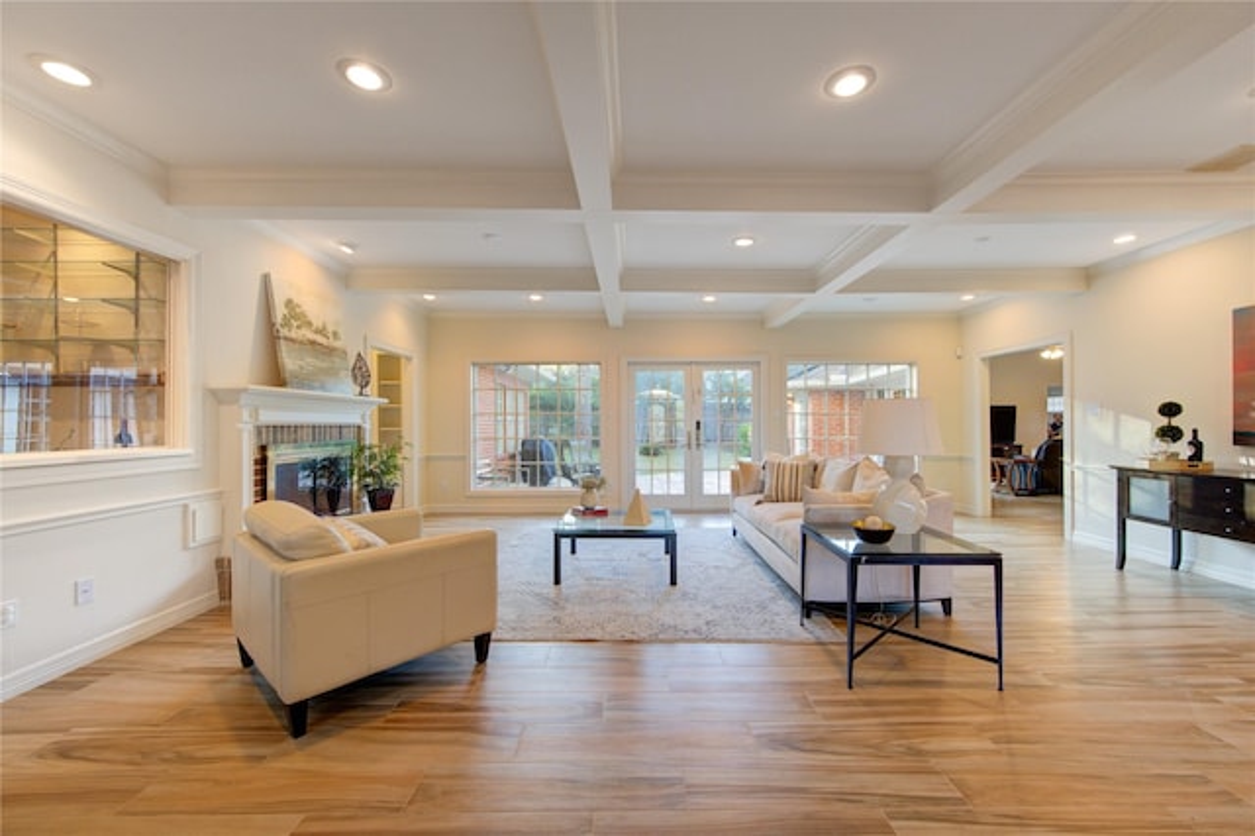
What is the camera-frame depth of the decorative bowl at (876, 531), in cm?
244.8
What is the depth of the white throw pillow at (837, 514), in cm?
299.0
